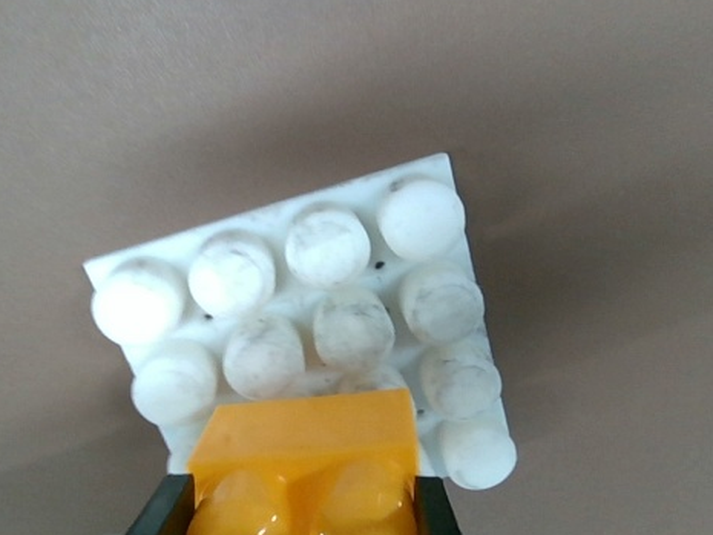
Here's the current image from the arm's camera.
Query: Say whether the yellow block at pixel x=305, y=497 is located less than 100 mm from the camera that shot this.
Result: No.
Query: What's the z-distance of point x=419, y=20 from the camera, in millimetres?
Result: 194 mm.
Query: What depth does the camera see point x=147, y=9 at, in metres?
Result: 0.182 m.
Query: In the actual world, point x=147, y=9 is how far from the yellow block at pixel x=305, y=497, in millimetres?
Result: 151 mm.
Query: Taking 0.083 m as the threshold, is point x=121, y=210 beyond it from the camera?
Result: Yes.
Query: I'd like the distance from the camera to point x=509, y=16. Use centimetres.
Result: 19.8 cm.
